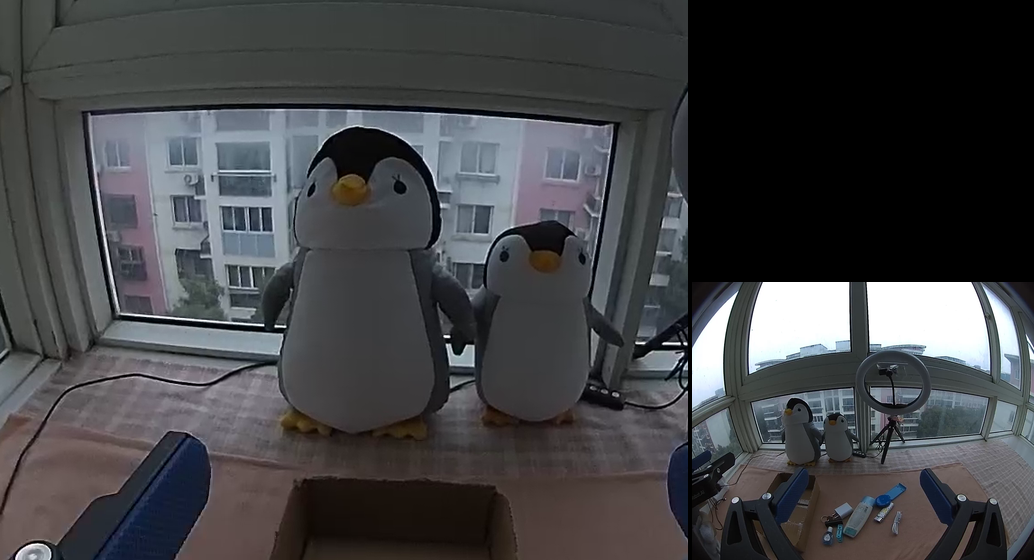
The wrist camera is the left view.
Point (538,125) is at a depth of 56 centimeters.
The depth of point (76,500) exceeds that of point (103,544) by 40 centimeters.
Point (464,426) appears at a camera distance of 58 centimeters.
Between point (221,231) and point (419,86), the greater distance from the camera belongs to point (221,231).
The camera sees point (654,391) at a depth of 60 centimeters.
